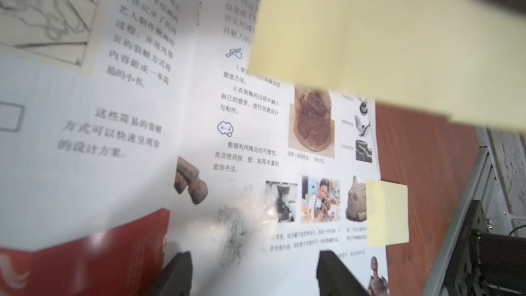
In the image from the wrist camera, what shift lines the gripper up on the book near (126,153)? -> The lateral and vertical move bringing the gripper in line with the book near (126,153) is 2.0 inches left and 1.6 inches up.
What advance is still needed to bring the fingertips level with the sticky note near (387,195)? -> Along where the gripper points, the separation between its tips and the sticky note near (387,195) is 3.7 inches.
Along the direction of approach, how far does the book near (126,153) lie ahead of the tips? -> The fingertips would draw level with the book near (126,153) after a forward move of 0.5 inches.
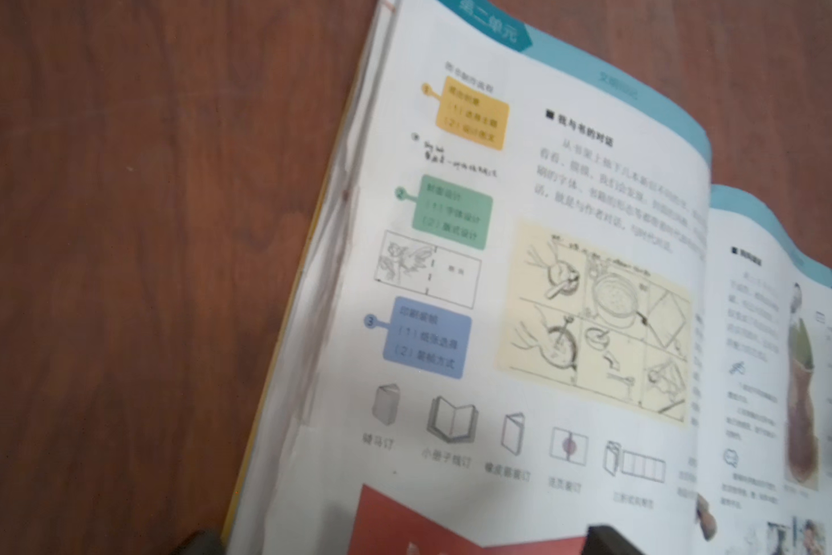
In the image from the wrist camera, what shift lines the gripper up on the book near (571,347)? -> The lateral and vertical move bringing the gripper in line with the book near (571,347) is 2.2 inches right and 0.8 inches up.
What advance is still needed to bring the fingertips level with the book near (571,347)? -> Along where the gripper points, the separation between its tips and the book near (571,347) is 2.0 inches.
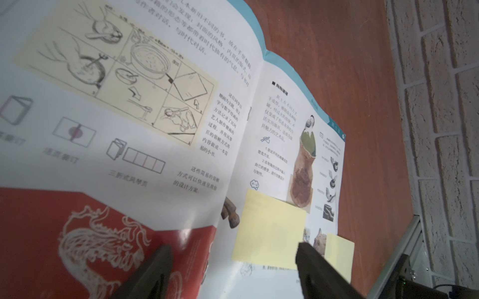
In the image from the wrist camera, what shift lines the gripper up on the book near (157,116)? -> The lateral and vertical move bringing the gripper in line with the book near (157,116) is 1.9 inches left and 2.4 inches up.
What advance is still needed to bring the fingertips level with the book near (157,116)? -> Along where the gripper points, the separation between its tips and the book near (157,116) is 1.4 inches.
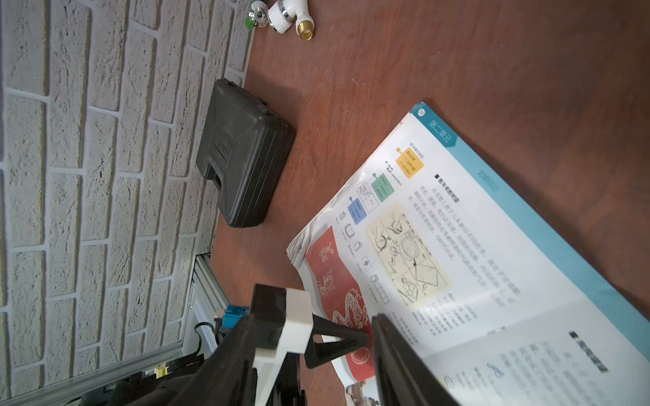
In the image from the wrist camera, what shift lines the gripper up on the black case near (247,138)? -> The lateral and vertical move bringing the gripper in line with the black case near (247,138) is 4.4 inches left and 0.4 inches up.
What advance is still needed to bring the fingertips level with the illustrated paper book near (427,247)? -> Along where the gripper points, the separation between its tips and the illustrated paper book near (427,247) is 4.6 inches.
